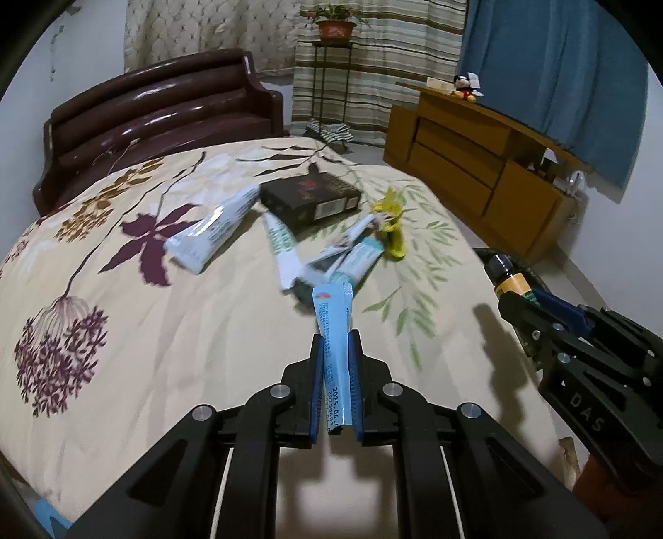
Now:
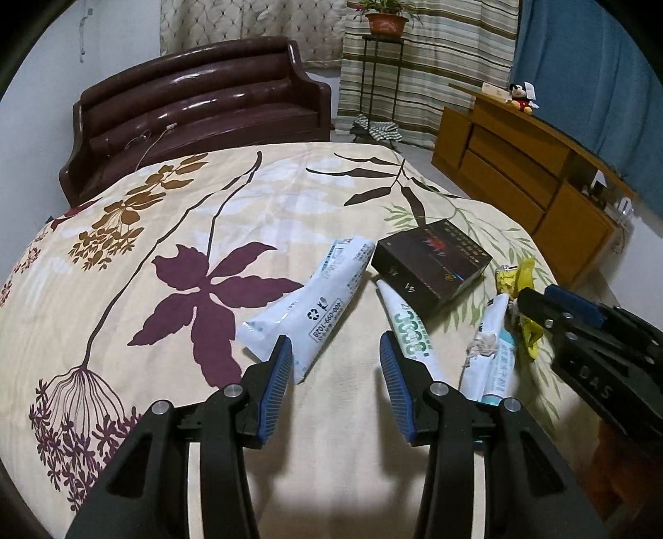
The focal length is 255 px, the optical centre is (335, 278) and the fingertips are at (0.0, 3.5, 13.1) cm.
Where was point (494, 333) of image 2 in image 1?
[350, 235]
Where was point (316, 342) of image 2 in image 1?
[211, 244]
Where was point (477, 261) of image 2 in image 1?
[342, 192]
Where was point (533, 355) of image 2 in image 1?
[398, 255]
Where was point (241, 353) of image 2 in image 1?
[168, 261]
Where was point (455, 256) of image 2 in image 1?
[321, 190]
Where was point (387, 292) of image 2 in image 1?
[268, 217]
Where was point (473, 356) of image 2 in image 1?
[327, 248]
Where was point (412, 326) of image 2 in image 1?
[281, 234]
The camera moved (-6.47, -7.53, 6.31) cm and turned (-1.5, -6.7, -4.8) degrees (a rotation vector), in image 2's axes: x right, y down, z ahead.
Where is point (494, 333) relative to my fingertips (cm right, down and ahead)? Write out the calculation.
In image 1: (350, 235)
Lens distortion: too large to triangulate
Depth: about 14.1 cm
Right of the camera: about 10.5 cm
Down from the camera: about 3.6 cm
Offset = (right, down, depth) - fingertips = (10.5, 3.6, 14.1) - (0.0, 3.5, 13.1) = (10.5, 0.1, 1.0) cm
Is that point where the fingertips would close? no
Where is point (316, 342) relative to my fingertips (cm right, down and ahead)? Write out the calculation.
In image 1: (211, 244)
Lens distortion: small
With the camera's turn undone = (211, 244) rotated by (1.5, 6.7, 4.8) degrees = (249, 230)
Disparity in y = 230 - 342 = -112 px
Pixels from centre = 230 - 278 = -48 px
Depth = (focal length * move down - pixels from centre * move ahead) / disparity = (255 * (-7.53) - (-48) * 6.31) / (-112) = (-1920.15 - (-302.88)) / (-112) = -1617.27 / (-112) = 14.4 cm
Right of the camera = (x - centre x) * depth / focal length = (316 - 335) * 14.4 / 255 = -1.1 cm
Down from the camera = (y - centre y) * depth / focal length = (342 - 278) * 14.4 / 255 = 3.6 cm
Offset = (right, down, depth) - fingertips = (-1.1, 3.6, 14.4) - (0.0, 3.5, 13.1) = (-1.1, 0.1, 1.3) cm
Is that point where the fingertips would close? maybe
